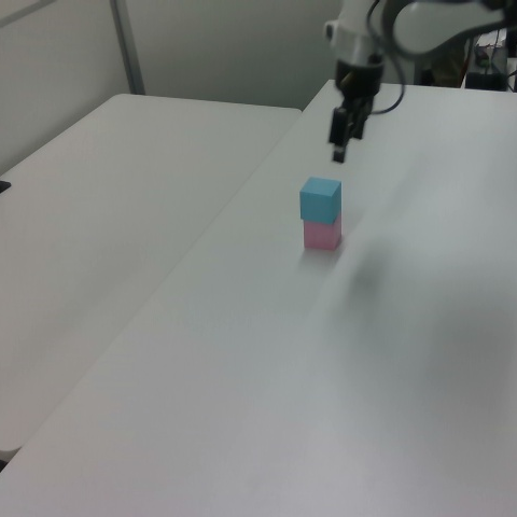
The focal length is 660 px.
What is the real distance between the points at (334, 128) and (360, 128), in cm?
12.6
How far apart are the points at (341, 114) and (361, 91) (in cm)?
4.8
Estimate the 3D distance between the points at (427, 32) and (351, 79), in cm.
18.9
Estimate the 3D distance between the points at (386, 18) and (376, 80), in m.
0.154
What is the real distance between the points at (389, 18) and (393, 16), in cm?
1.0
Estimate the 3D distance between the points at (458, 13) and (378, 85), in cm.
22.0
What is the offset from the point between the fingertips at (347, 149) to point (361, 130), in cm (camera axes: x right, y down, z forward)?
2.6, -3.5, 1.7
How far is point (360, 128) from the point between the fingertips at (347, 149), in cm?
4.8
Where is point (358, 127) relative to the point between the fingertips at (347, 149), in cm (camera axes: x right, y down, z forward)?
2.0, -4.0, 1.6
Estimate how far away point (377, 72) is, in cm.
101.4
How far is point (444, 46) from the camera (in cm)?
86.2
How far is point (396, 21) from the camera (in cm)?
85.4
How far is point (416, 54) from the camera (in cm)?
87.3
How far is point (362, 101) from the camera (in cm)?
107.7
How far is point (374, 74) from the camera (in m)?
1.013
